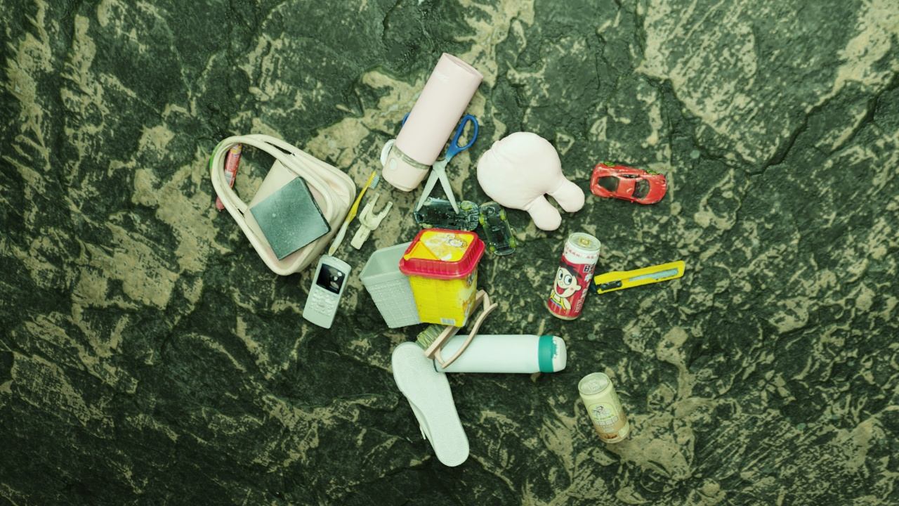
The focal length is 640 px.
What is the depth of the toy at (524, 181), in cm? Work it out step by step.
Edge pixels: (484, 152), (559, 226)
Physical size parallel to the image plane ≈ 15.5 cm
Size in pixels = √((559 - 484)² + (226 - 152)²) = 105 px
Depth = focal length × physical size / size in pixels = 640 × 15.5 / 105 = 94.5 cm
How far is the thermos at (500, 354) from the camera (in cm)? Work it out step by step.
Edge pixels: (435, 360), (566, 360)
Physical size parallel to the image plane ≈ 22.6 cm
Size in pixels = 566 - 435 = 131 px
Depth = focal length × physical size / size in pixels = 640 × 22.6 / 131 = 110.4 cm
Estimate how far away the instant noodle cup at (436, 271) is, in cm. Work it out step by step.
Edge pixels: (441, 228), (441, 324)
Physical size parallel to the image plane ≈ 14.8 cm
Size in pixels = 324 - 228 = 96 px
Depth = focal length × physical size / size in pixels = 640 × 14.8 / 96 = 98.7 cm
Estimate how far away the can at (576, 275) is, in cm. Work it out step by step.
Edge pixels: (588, 234), (559, 318)
Physical size parallel to the image plane ≈ 13.9 cm
Size in pixels = √((588 - 559)² + (318 - 234)²) = 89 px
Depth = focal length × physical size / size in pixels = 640 × 13.9 / 89 = 100.0 cm
